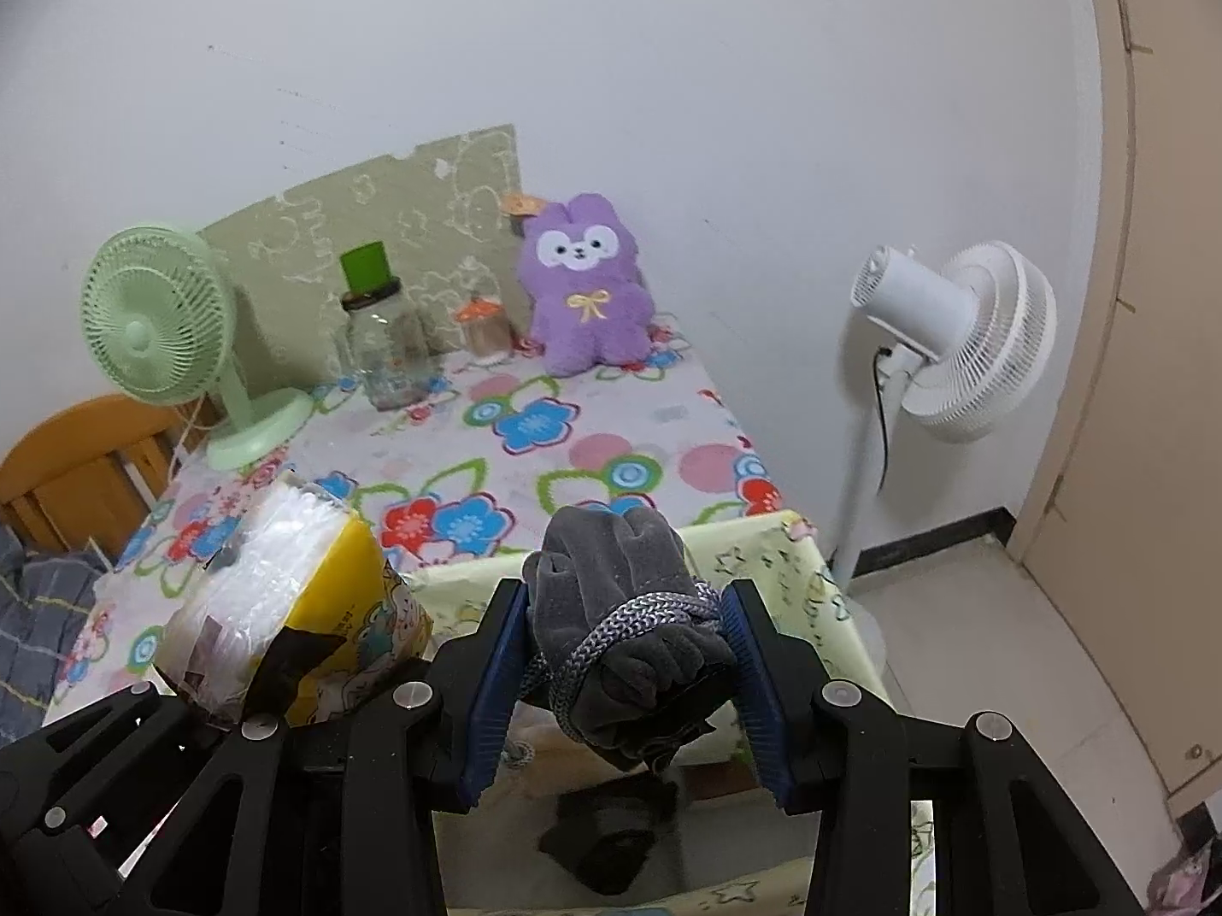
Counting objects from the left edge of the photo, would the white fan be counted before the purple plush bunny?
No
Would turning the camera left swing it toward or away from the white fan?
Away from
